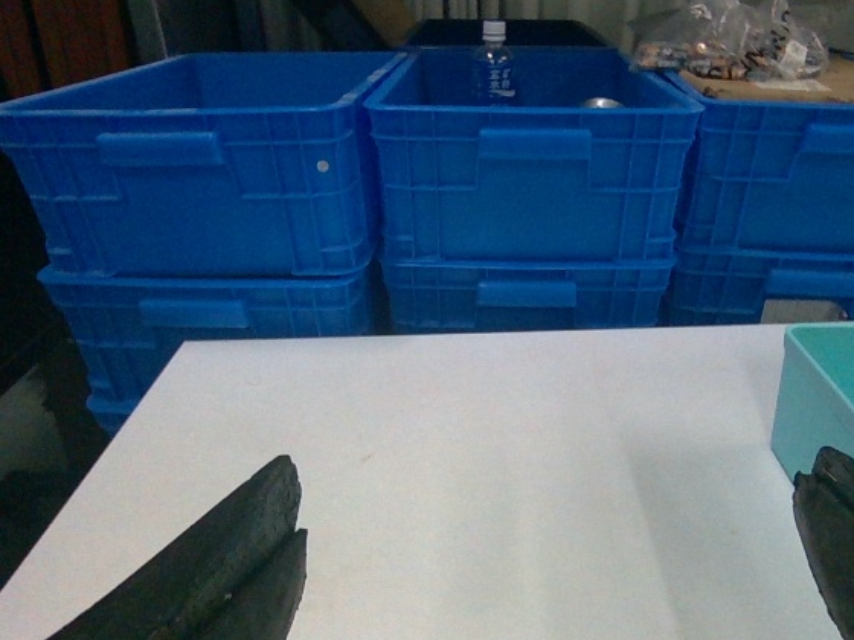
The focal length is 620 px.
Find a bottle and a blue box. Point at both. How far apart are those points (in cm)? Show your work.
Bottle: at (493, 69), depth ~ 85.0 cm
Blue box: at (828, 179), depth ~ 63.7 cm
Gap across the image ~ 40.4 cm
Depth gap = 85.0 - 63.7 = 21.3 cm
Distance = sqrt(gap across the image**2 + depth gap**2) = sqrt(40.4**2 + 21.3**2) = 45.7 cm
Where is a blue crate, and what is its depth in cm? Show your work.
Location: (543, 179)
Edge pixels: (380, 155), (683, 155)
Span in pixels = 683 - 380 = 303 px
True span ~ 28.9 cm
Depth = focal length * true span / span in pixels = 620 * 28.9 / 303 = 59.1 cm
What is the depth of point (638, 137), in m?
0.577
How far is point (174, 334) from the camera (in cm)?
62.1
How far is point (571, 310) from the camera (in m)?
0.666
